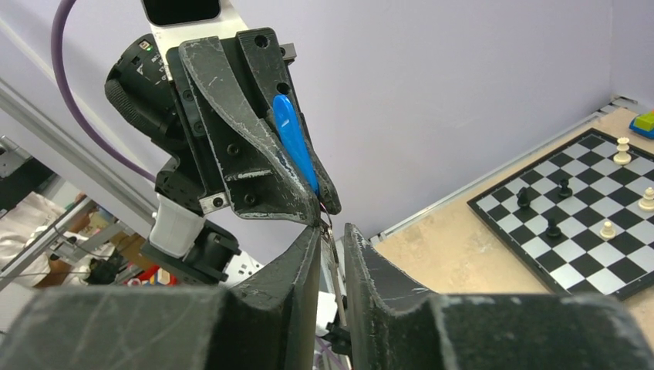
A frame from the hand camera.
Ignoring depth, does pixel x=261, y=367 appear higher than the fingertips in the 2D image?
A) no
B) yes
A
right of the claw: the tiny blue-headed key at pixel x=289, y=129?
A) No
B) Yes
A
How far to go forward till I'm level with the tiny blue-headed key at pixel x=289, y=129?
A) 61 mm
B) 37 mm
B
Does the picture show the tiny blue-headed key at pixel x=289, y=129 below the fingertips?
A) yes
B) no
B
